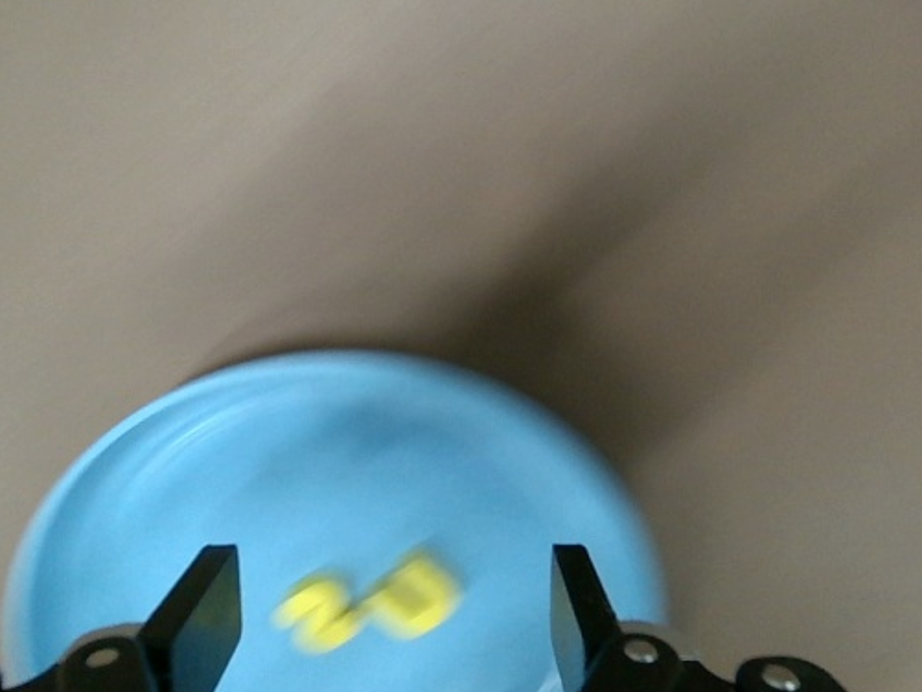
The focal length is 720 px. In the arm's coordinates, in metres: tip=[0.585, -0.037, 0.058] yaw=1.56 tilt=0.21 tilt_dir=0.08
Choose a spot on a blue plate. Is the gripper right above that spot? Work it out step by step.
Blue plate: pixel (394, 494)
Where the gripper would land: (402, 454)
Error right in the image: about -0.003 m
Error up in the image: about -0.014 m
Image right, in the arm's axes = (cos(yaw), sin(yaw)) = (cos(1.56), sin(1.56)) = (0.011, 1.000)
Image up, in the arm's axes = (-sin(yaw), cos(yaw)) = (-1.000, 0.011)
Move = error right * image right + error up * image up = -0.003 * (0.011, 1.000) + (-0.014) * (-1.000, 0.011) = (0.014, -0.003) m
New position = tip + move = (0.585, -0.037) + (0.014, -0.003) = (0.599, -0.040) m
Length of the move = sqrt(0.014^2 + (-0.003)^2) = 0.014 m
Lined up (within 0.02 m)? 0.014 < 0.02, so yes
